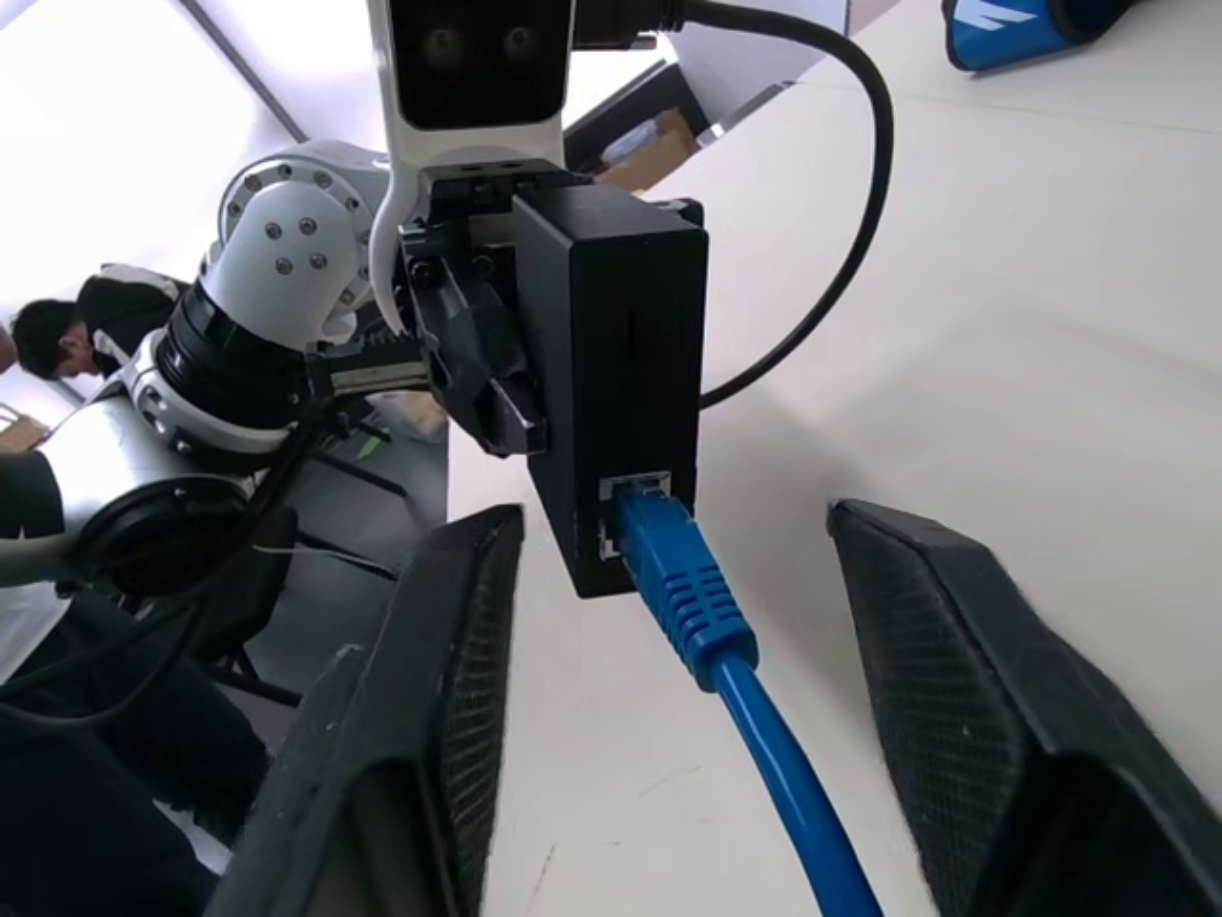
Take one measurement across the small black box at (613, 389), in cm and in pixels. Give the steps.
Actual size ≈ 3.0 cm
Opposite edges: (540, 394), (699, 384)
Size in pixels = sqrt((699 - 540)^2 + (394 - 384)^2) = 159 px
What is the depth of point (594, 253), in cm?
11.7
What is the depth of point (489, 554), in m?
0.082
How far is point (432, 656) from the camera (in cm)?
6.4
